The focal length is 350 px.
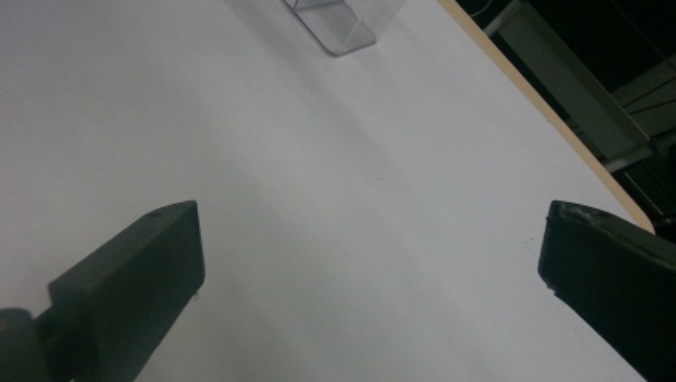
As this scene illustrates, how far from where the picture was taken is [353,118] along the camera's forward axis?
8.52 inches

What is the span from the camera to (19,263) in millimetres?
113

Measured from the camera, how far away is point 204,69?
7.11 inches

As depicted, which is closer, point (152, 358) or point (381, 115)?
point (152, 358)

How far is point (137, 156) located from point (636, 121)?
200.3 centimetres

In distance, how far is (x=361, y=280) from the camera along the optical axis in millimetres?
168

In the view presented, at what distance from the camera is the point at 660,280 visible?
0.061 meters

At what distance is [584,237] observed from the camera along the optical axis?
74 millimetres

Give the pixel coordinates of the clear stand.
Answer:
[335,23]

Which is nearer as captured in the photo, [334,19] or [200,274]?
[200,274]

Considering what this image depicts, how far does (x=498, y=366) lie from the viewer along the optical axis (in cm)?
18.3

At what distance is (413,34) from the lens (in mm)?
298

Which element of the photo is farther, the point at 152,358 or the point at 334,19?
the point at 334,19

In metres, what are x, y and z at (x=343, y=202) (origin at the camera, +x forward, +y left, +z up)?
(0.184, -0.003, -0.007)

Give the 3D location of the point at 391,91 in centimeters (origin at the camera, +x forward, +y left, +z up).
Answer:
(24.7, -3.9, 7.0)

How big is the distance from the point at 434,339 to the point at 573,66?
5.273 feet

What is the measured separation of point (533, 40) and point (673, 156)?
68.9 cm

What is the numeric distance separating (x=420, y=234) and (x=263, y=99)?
0.381 ft
